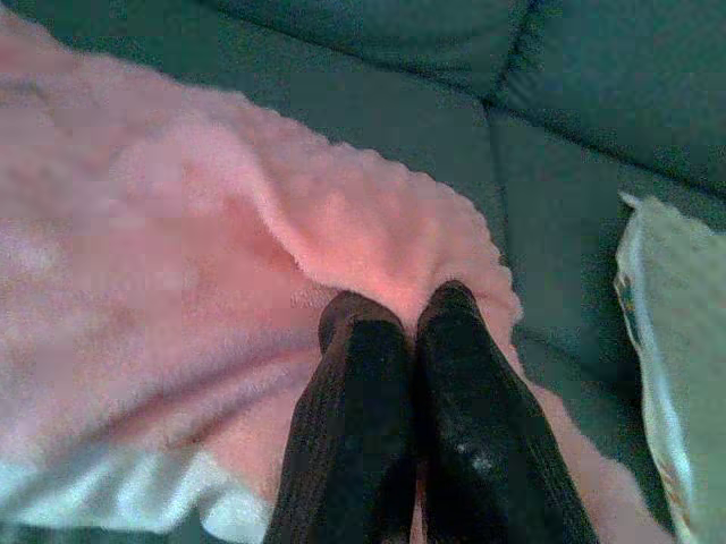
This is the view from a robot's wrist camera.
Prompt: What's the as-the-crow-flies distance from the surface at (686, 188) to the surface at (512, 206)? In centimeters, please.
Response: approximately 26.7 centimeters

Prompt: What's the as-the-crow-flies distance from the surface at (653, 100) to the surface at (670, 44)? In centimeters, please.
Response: approximately 5.1 centimeters

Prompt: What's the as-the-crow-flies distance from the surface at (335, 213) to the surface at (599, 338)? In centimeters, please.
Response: approximately 29.8 centimeters

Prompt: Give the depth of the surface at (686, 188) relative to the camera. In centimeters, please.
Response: approximately 50.4 centimeters

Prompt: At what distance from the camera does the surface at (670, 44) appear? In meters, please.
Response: approximately 0.436 meters

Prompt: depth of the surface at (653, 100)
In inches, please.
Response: approximately 18.1 inches

